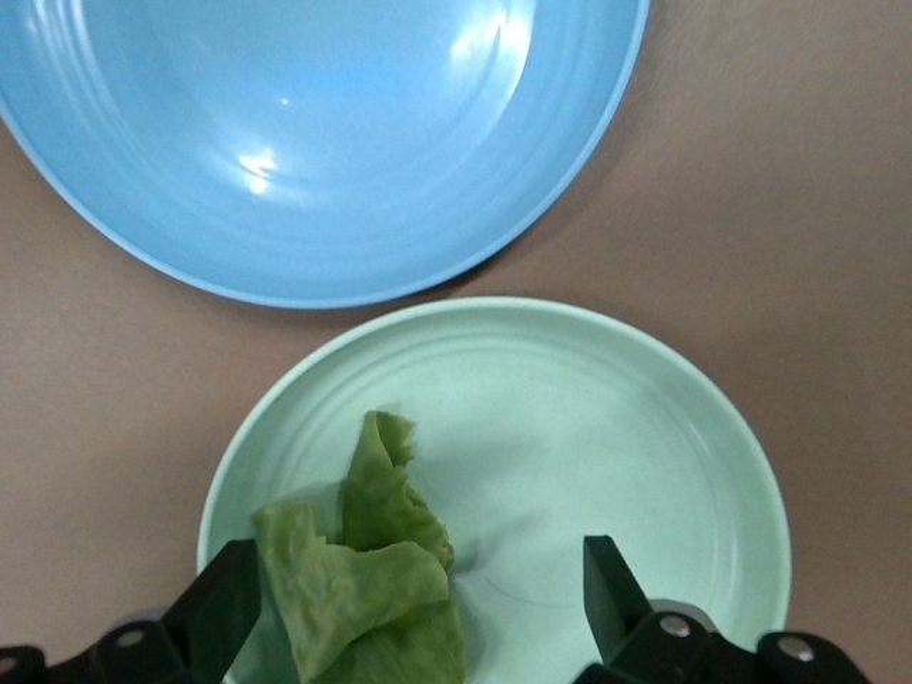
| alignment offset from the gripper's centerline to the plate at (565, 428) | right by 48 mm / up by 27 mm |
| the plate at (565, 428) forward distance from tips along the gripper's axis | 31 mm |
